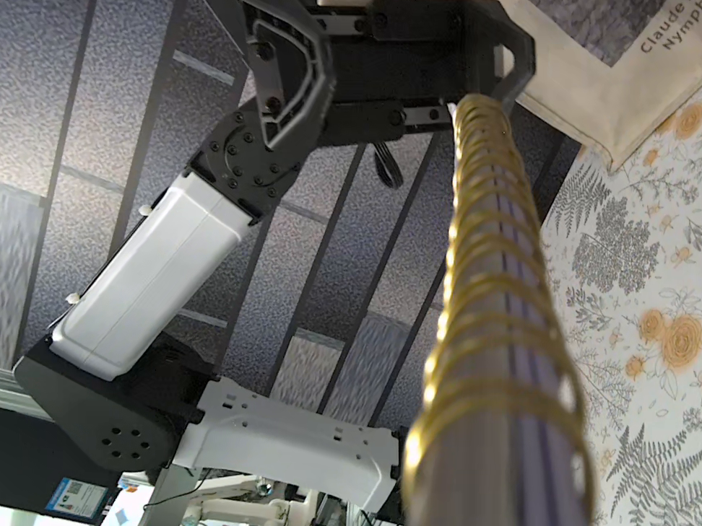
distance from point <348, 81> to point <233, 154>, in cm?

11.3 cm

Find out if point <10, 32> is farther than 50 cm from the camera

Yes

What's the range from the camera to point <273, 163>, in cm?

34.6 cm

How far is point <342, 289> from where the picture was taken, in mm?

799 mm

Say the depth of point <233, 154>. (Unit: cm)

34.8 cm

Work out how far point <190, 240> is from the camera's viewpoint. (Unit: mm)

390 mm

